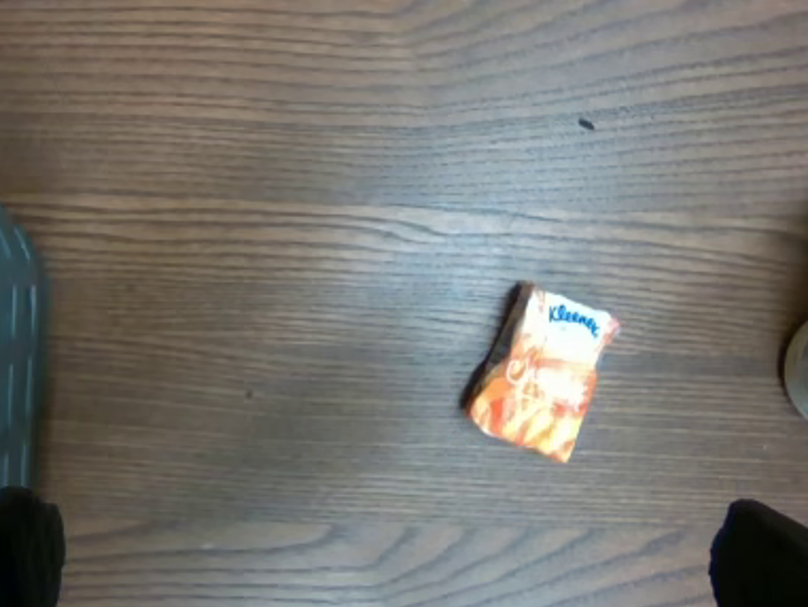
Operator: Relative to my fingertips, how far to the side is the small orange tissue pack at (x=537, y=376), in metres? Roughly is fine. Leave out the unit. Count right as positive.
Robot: 0.07
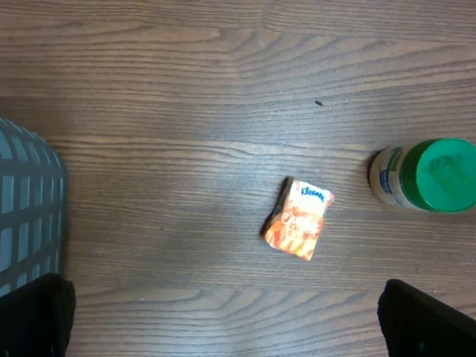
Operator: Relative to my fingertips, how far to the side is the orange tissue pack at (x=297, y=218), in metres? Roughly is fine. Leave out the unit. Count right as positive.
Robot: 0.07
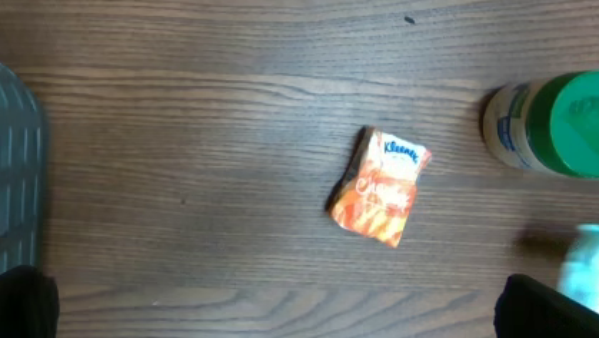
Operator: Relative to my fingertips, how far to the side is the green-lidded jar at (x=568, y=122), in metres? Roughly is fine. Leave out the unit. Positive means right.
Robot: 0.18
